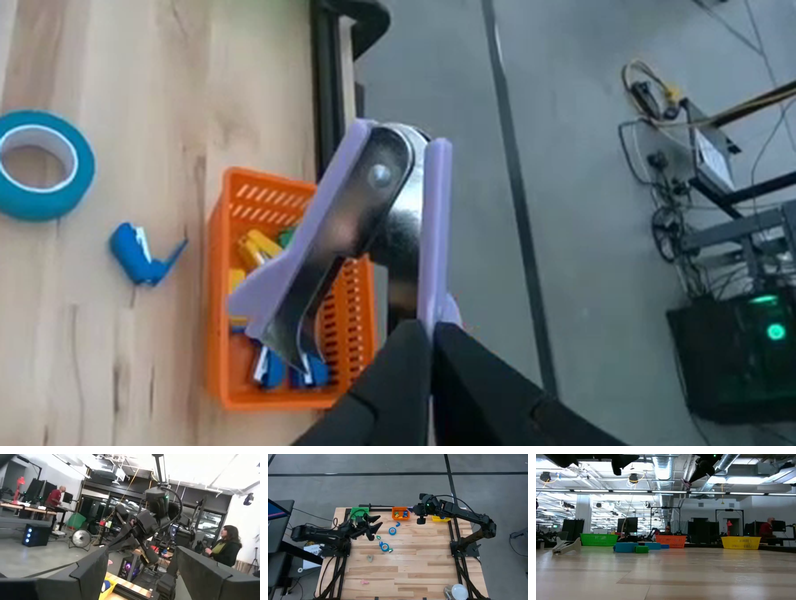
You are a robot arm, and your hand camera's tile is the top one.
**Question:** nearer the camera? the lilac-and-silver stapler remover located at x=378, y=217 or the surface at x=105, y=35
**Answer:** lilac-and-silver stapler remover located at x=378, y=217

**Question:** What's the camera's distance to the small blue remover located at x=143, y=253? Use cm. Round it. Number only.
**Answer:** 36

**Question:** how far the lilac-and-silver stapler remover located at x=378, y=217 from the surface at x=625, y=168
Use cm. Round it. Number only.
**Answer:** 287

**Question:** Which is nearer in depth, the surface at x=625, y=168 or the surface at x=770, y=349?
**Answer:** surface at x=770, y=349

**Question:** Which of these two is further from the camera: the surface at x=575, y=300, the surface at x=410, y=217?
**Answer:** surface at x=575, y=300

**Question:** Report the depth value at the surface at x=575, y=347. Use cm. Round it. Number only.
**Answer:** 208

